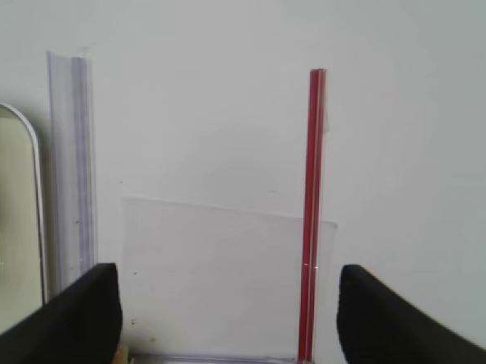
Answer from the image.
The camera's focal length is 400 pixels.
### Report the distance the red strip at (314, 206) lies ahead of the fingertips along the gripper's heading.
0.165 metres

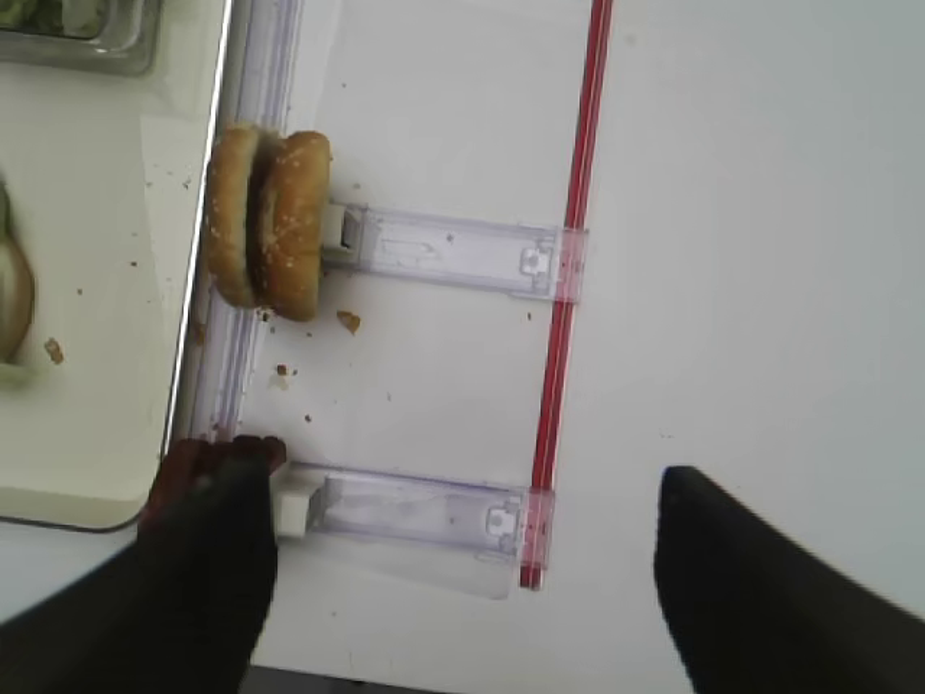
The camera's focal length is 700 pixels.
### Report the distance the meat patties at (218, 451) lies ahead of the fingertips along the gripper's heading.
0.178 metres

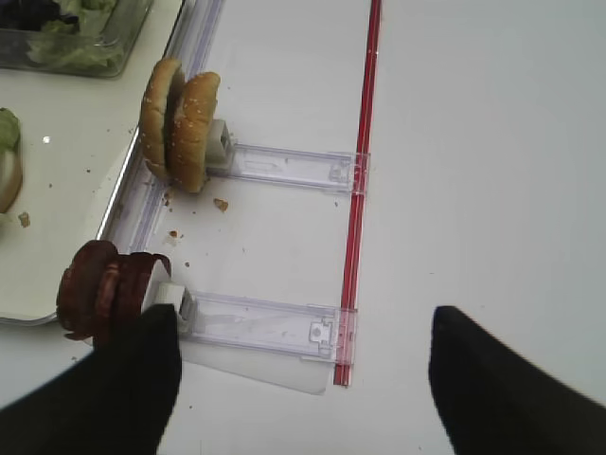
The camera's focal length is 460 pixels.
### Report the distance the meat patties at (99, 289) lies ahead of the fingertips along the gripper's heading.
0.141 metres

